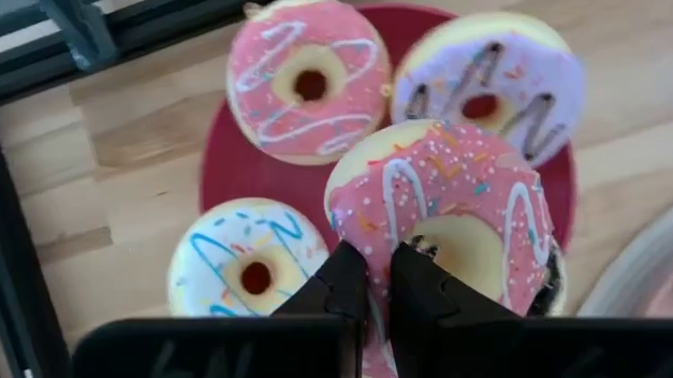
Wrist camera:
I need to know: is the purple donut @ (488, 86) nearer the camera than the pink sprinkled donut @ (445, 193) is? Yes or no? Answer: No
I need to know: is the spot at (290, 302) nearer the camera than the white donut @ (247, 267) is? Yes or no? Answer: Yes
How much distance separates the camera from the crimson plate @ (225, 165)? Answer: Roughly 20.8 centimetres
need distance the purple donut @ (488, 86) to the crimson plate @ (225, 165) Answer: Roughly 14.7 centimetres
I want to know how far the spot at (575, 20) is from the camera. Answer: Roughly 19.0 centimetres
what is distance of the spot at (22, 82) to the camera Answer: Roughly 20.9 centimetres
